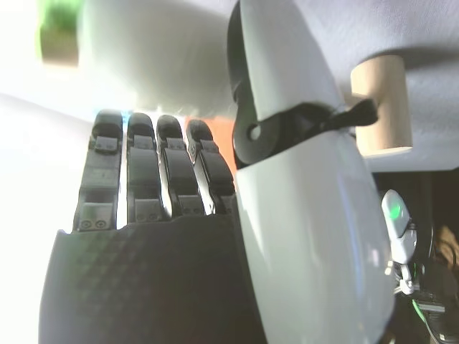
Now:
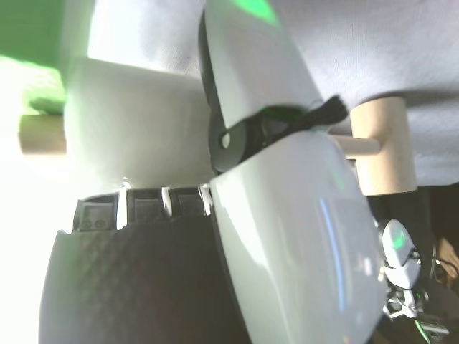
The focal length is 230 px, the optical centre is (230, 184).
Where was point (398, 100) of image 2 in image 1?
[397, 60]
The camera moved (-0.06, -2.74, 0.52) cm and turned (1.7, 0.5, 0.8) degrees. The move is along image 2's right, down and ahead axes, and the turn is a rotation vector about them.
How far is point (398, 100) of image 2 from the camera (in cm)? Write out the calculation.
Match in image 1: (397, 60)
Lens distortion: too large to triangulate
Depth ≈ 15.2 cm
